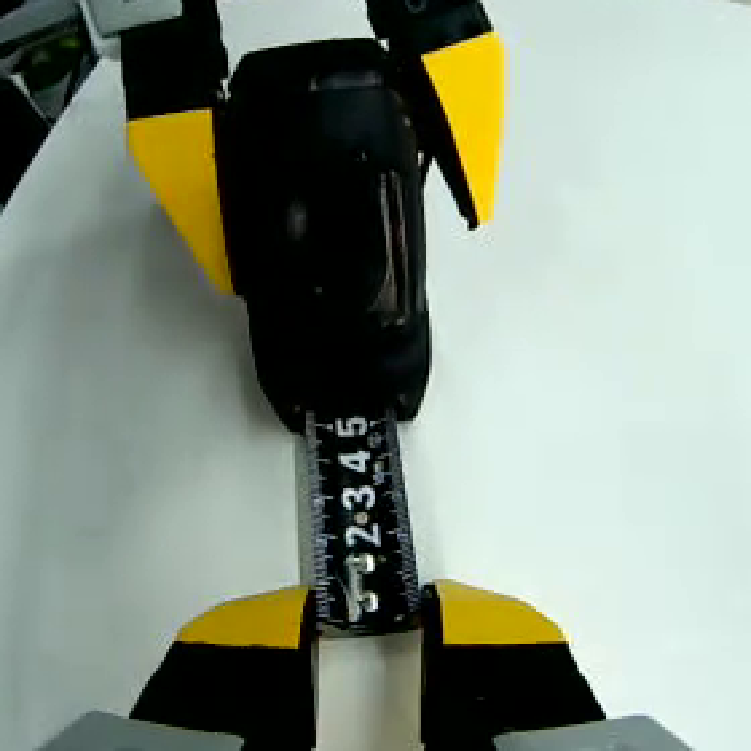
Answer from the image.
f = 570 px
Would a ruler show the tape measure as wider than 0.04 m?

no

